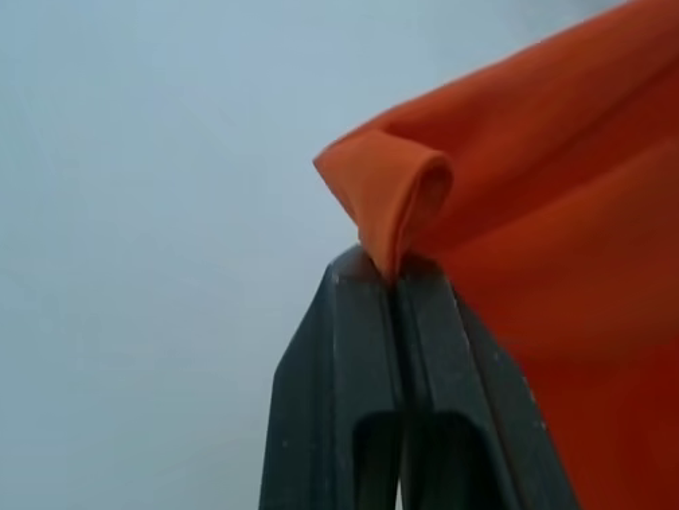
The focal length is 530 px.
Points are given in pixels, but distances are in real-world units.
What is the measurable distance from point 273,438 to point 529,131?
63mm

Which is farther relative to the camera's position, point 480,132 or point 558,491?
point 480,132

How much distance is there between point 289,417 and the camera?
63 millimetres

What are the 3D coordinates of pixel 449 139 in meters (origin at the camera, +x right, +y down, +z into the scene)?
(0.019, -0.020, 0.091)

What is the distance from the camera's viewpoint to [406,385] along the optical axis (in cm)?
6.6

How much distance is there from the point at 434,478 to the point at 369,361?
16 mm

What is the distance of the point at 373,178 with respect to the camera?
0.268ft

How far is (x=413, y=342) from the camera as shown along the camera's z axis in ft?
0.228

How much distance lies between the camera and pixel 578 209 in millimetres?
98

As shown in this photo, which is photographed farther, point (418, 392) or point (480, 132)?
point (480, 132)

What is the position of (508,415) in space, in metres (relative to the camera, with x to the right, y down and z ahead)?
(0.020, 0.019, 0.063)

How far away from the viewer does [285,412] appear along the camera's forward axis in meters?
0.064

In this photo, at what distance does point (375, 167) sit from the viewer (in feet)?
0.268

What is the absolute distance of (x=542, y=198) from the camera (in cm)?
9.8

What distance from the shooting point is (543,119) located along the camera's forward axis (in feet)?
0.289

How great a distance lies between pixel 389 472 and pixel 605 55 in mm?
71

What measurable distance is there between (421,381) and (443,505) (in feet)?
0.053

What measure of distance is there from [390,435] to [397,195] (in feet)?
0.107

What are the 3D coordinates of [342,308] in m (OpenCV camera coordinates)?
(0.000, 0.007, 0.073)
